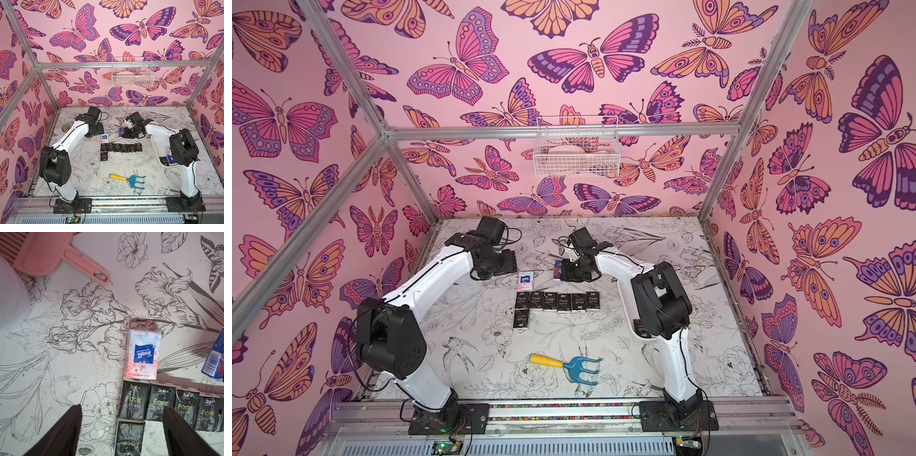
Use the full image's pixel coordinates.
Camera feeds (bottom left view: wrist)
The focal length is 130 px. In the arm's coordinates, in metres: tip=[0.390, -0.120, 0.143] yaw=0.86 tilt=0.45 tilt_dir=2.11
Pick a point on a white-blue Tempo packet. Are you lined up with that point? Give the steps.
White-blue Tempo packet: at (142, 356)
Spot straight below the gripper: (113, 368)
Offset right in the picture ~ 0.046 m
Offset up in the picture ~ 0.024 m
Picture right, in the arm's axes = (cos(yaw), sin(yaw)) = (cos(0.86), sin(0.86)) = (0.652, 0.758)
Picture up, in the arm's axes = (-sin(yaw), cos(yaw)) = (-0.758, 0.652)
Move = offset right * picture right + offset up * picture up = 0.046 * (0.652, 0.758) + 0.024 * (-0.758, 0.652) = (0.012, 0.051) m
Goal = tip + move = (0.390, -0.120) + (0.012, 0.051) = (0.402, -0.069) m
Length of the move = sqrt(0.012**2 + 0.051**2) = 0.052 m
Lined up (within 0.02 m)? 0.052 >= 0.02, so no
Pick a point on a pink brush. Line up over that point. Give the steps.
Pink brush: at (50, 255)
Spot straight below the gripper: (113, 368)
Offset right in the picture ~ -0.095 m
Offset up in the picture ~ 0.172 m
Picture right, in the arm's axes = (cos(yaw), sin(yaw)) = (cos(0.86), sin(0.86)) = (0.652, 0.758)
Picture up, in the arm's axes = (-sin(yaw), cos(yaw)) = (-0.758, 0.652)
Move = offset right * picture right + offset up * picture up = -0.095 * (0.652, 0.758) + 0.172 * (-0.758, 0.652) = (-0.192, 0.040) m
Goal = tip + move = (0.390, -0.120) + (-0.192, 0.040) = (0.198, -0.080) m
Length of the move = sqrt((-0.192)**2 + 0.040**2) = 0.196 m
Lined up before the move (within 0.02 m)? 0.196 >= 0.02, so no
